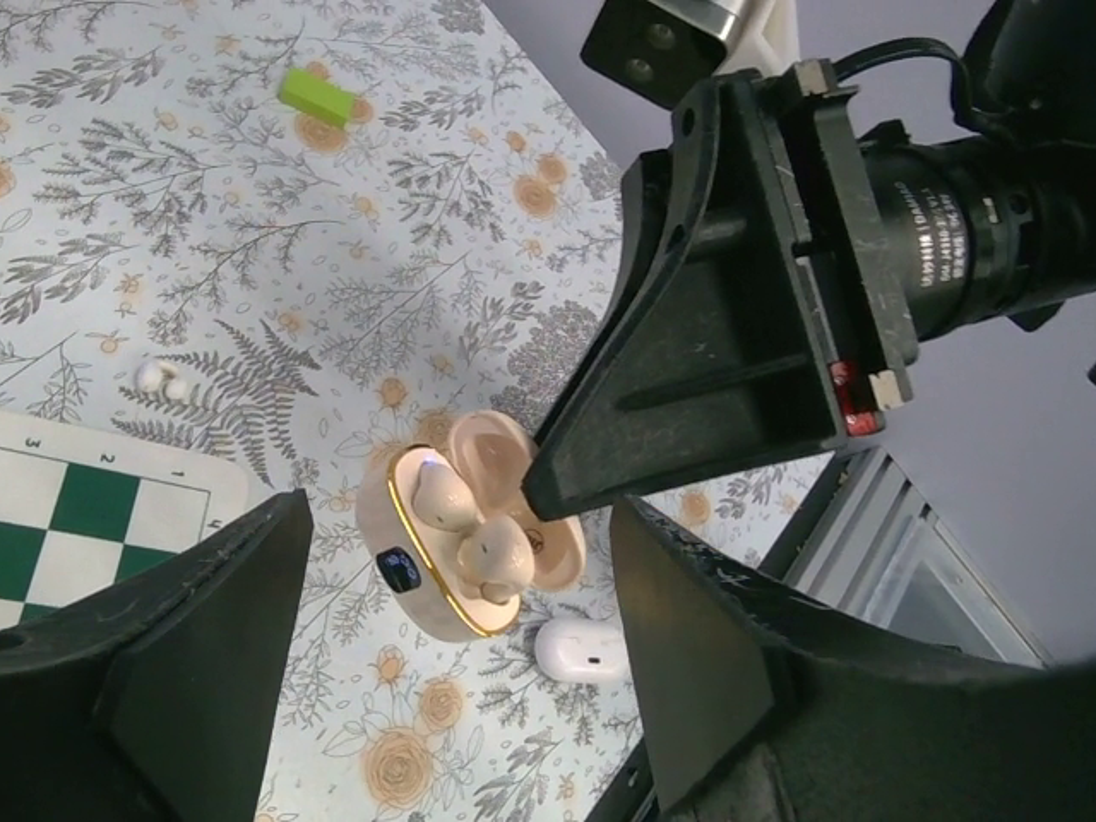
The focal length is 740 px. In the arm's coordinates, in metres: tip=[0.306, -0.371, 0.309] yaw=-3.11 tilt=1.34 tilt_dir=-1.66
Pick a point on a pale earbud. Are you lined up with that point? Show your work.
Pale earbud: pixel (446, 506)
Spot straight below the gripper: (388, 556)
Offset right in the image ≈ 0.010 m
Offset up in the image ≈ 0.011 m
Image right, in the arm's axes = (cos(yaw), sin(yaw)) = (cos(-3.11), sin(-3.11)) = (-1.000, -0.032)
Image up, in the arm's axes = (-sin(yaw), cos(yaw)) = (0.032, -1.000)
Move = offset right × image right + offset up × image up = 0.010 × (-1.000, -0.032) + 0.011 × (0.032, -1.000) = (-0.010, -0.011) m
Goal = tip + move = (0.306, -0.371) + (-0.010, -0.011) = (0.296, -0.382) m
Length of the move = √((-0.010)² + (-0.011)²) = 0.015 m
Lined up (within 0.02 m)? 0.015 < 0.02, so yes
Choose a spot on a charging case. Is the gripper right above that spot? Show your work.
Charging case: pixel (492, 446)
Spot straight below the gripper: (388, 556)
Offset right in the image ≈ 0.025 m
Offset up in the image ≈ 0.030 m
Image right, in the arm's axes = (cos(yaw), sin(yaw)) = (cos(-3.11), sin(-3.11)) = (-1.000, -0.032)
Image up, in the arm's axes = (-sin(yaw), cos(yaw)) = (0.032, -1.000)
Move = offset right × image right + offset up × image up = 0.025 × (-1.000, -0.032) + 0.030 × (0.032, -1.000) = (-0.024, -0.031) m
Goal = tip + move = (0.306, -0.371) + (-0.024, -0.031) = (0.282, -0.402) m
Length of the move = √((-0.024)² + (-0.031)²) = 0.039 m
Lined up (within 0.02 m)? 0.039 ≥ 0.02, so no
